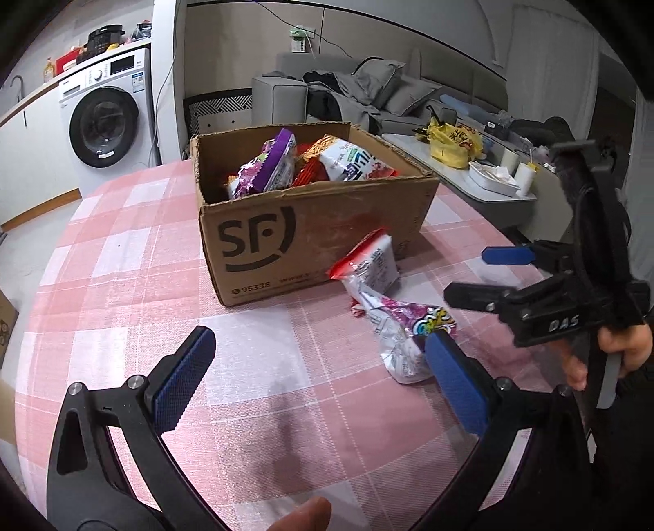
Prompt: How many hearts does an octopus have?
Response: An octopus has three hearts.

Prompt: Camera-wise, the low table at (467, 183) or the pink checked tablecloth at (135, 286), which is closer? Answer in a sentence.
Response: Of the low table at (467, 183) and the pink checked tablecloth at (135, 286), the shallower in depth is the pink checked tablecloth.

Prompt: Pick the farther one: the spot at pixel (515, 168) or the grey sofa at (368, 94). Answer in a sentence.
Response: In this photo, of the spot at pixel (515, 168) and the grey sofa at (368, 94), the more distant one is the grey sofa at (368, 94).

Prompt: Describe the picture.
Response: A cardboard box of snack packets sits on a pink checked tablecloth, with more packets beside it, black gripper jaws in front, and a washing machine and grey sofa in the background.

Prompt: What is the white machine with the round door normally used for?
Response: Washing clothes

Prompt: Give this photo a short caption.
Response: Packing snacks at a checked table

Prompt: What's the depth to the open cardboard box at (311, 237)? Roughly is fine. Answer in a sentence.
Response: Along the camera's viewing axis, the open cardboard box at (311, 237) is 24 cm out.

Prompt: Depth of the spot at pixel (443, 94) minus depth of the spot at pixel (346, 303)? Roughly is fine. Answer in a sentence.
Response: Depth-wise, the spot at pixel (443, 94) exceeds the spot at pixel (346, 303) by 236 cm.

